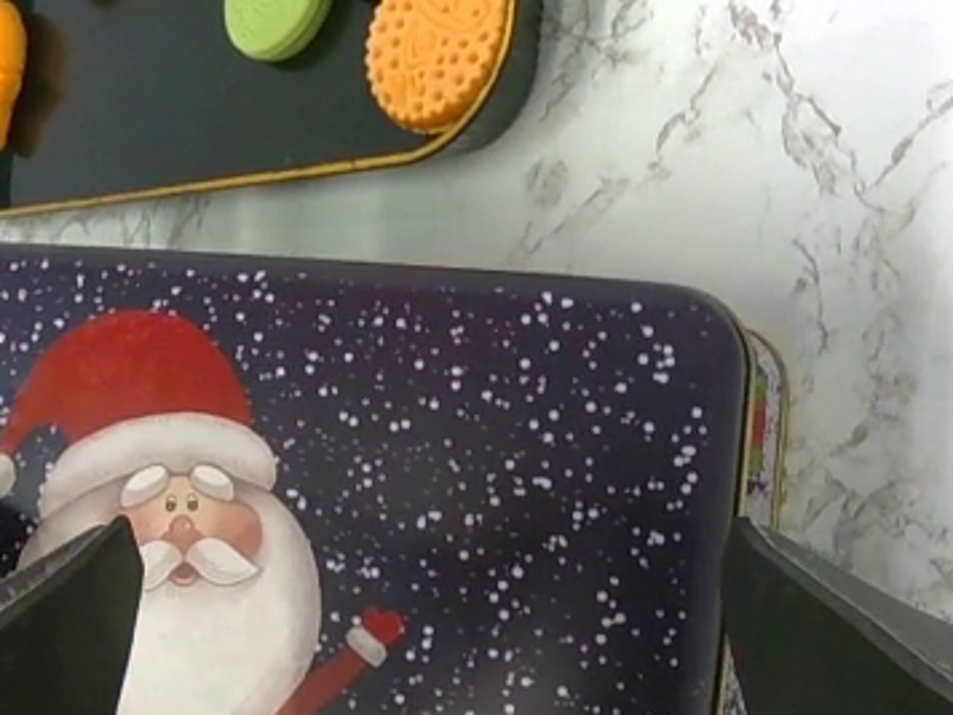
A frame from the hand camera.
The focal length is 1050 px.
How far must you still advance to be level with the orange cookie located at (435, 44)? Round it. Use a full sentence. Answer: Along where the gripper points, the separation between its tips and the orange cookie located at (435, 44) is 0.16 m.
If I wanted my jaws lined up with the tray located at (143, 105), how far would I slide sideways? Round it. Use a full sentence. Answer: The off-center distance of the tray located at (143, 105) from the gripper centerline is 0.10 m to the left.
Distance the end effector must still advance to come level with the tray located at (143, 105)? Round it. Use a full sentence. Answer: Counting only the direction the gripper points, the tray located at (143, 105) is ahead of the jaw tips by 0.24 m.
